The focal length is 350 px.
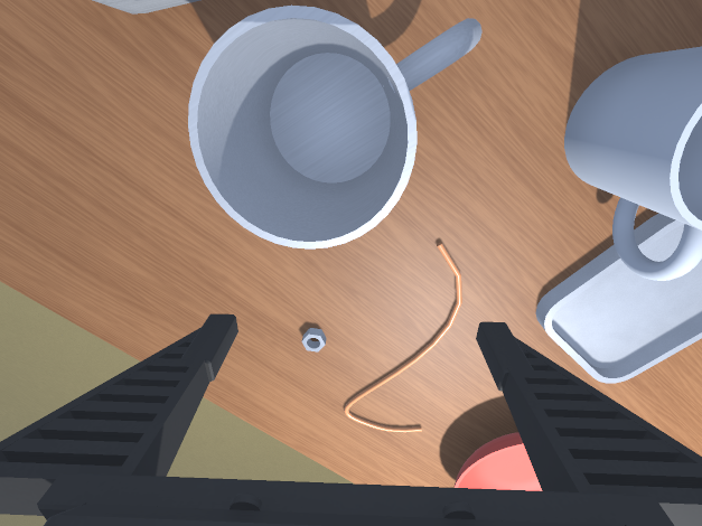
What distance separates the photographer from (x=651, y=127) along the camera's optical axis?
0.469 ft

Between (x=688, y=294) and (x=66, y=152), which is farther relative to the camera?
(x=688, y=294)

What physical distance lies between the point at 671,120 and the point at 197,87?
0.173 meters

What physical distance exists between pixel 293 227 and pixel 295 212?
19 millimetres

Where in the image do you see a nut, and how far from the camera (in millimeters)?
(311, 344), 276 millimeters

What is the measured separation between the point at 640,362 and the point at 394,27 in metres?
0.290

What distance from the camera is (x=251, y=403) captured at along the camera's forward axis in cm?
31.3

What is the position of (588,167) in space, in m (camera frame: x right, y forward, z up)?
(0.130, 0.191, 0.052)

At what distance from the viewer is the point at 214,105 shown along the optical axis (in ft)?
0.411

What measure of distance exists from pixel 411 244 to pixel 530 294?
96 millimetres

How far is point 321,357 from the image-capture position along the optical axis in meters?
0.286

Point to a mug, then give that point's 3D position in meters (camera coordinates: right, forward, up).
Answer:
(310,122), at (-0.024, 0.204, 0.082)

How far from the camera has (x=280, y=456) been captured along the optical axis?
1.274 metres

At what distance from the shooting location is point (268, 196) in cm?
15.9

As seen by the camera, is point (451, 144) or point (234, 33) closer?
point (234, 33)

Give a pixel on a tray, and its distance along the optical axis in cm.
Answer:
[628,308], 25.1 cm

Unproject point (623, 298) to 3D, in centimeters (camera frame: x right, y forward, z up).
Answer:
(19.3, 24.7, -2.5)

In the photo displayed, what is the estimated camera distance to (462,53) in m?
0.119

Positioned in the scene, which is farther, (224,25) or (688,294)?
(688,294)

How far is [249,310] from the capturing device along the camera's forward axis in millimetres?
269
